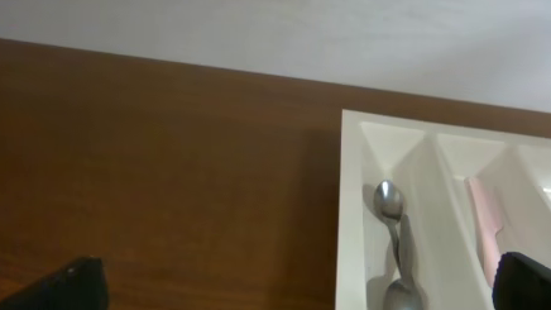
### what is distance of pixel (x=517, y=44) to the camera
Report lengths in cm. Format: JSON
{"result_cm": 53}

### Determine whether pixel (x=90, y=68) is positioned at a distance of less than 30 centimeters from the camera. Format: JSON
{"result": false}

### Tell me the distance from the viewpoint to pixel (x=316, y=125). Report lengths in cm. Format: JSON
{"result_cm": 50}

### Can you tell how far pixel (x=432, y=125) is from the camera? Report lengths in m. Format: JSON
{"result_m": 0.42}

